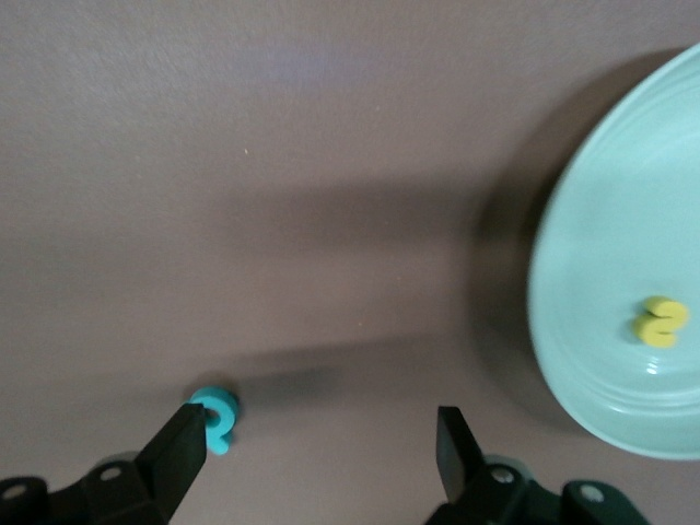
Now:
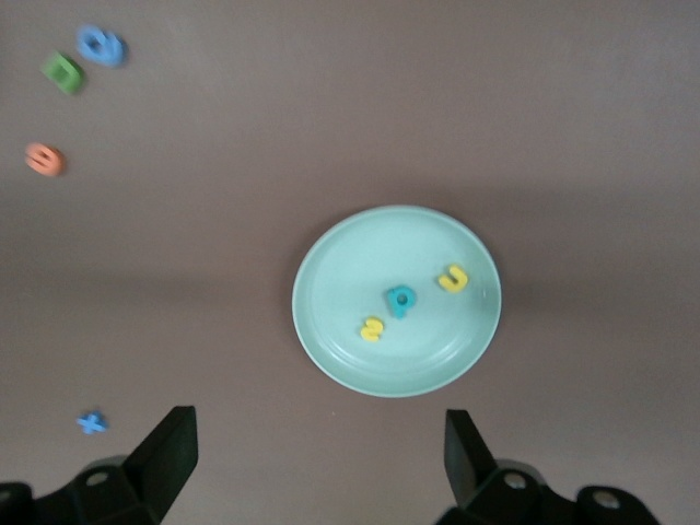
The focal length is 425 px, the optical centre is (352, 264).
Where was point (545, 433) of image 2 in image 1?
out of view
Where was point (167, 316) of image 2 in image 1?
[221, 358]
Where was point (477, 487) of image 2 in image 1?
on the gripper
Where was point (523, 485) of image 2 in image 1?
on the gripper
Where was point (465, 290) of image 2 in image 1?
out of view
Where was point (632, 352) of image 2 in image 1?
out of view
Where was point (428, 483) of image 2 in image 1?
out of view
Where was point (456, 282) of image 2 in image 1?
out of view
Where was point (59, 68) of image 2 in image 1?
out of view
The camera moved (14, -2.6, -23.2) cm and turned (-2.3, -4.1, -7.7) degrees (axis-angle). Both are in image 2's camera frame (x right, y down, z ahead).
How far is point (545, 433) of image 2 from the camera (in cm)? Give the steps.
Same point in image 1: out of view, so can't triangulate
Depth by eye ≈ 47.8 cm
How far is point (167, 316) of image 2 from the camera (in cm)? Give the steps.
Same point in image 1: (221, 358)
Lens distortion: small
With the camera's turn undone = (221, 358) rotated by (2.3, 4.1, 7.7) degrees = (244, 323)
Disparity in x = 244 − 167 = 77 px
Pixels from centre = 244 − 352 = -108 px
Depth = (focal length × move right − pixels from centre × move ahead) ÷ disparity = (425 × 14 − (-108) × (-23.2)) ÷ 77 = (5950 − 2505.6) ÷ 77 = 3444.4 ÷ 77 = 44.7 cm
